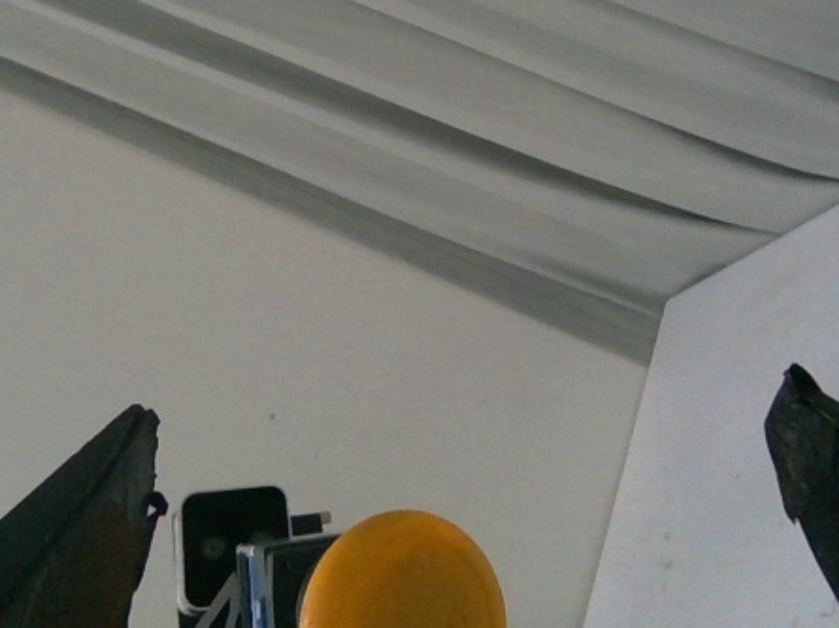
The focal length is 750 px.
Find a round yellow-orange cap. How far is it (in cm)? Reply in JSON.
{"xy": [404, 598], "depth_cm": 11.9}
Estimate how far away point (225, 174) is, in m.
0.941
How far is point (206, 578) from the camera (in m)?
0.277
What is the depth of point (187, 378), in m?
0.854
